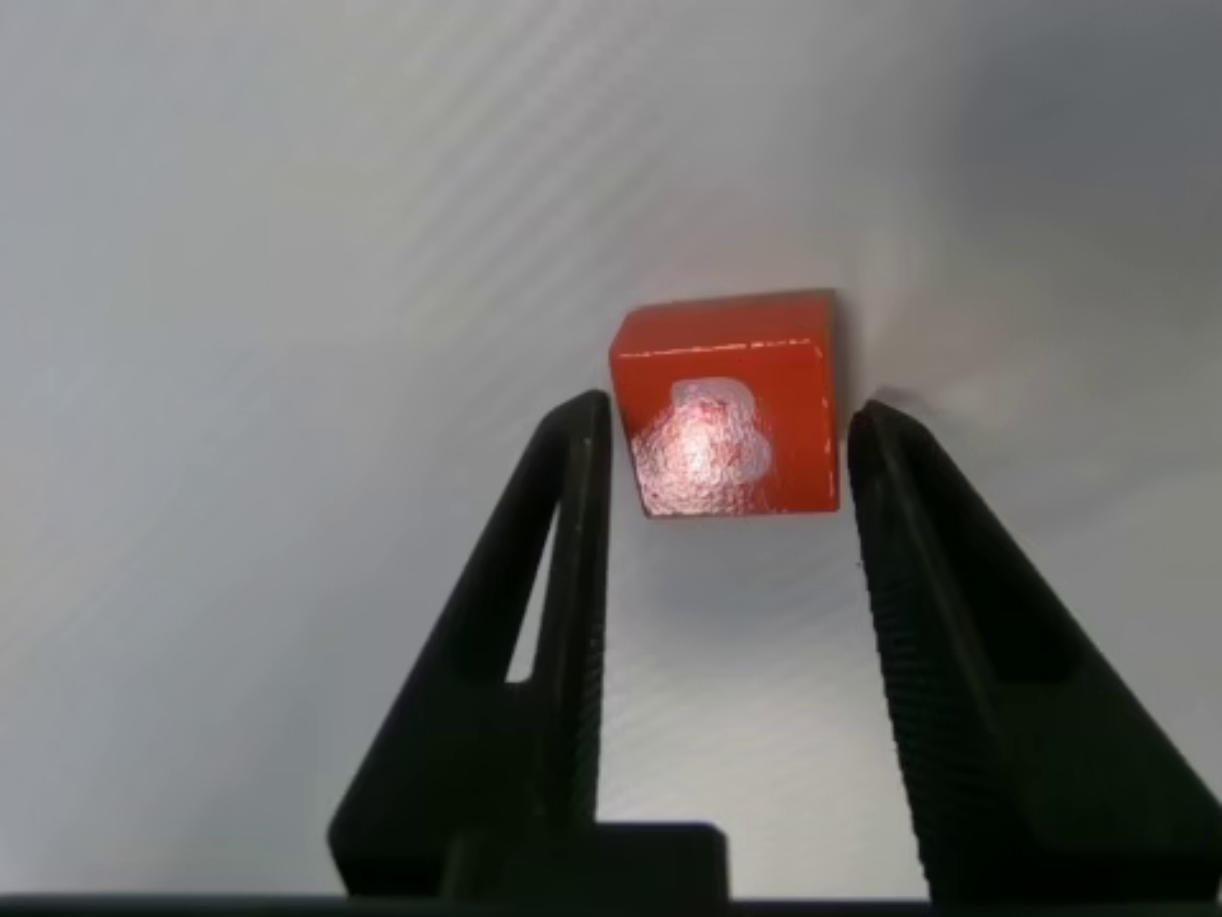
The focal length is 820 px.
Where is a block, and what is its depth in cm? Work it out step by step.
Pixel: (719, 360)
Endpoints: (720, 299), (729, 513)
Size in the image = √((729 - 720)² + (513 - 299)²) = 214 px
Physical size ≈ 3.2 cm
Distance = focal length × physical size / size in the image = 820 × 3.2 / 214 = 12.3 cm
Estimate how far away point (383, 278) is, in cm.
13.0
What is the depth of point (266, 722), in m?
0.186
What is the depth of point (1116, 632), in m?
0.146
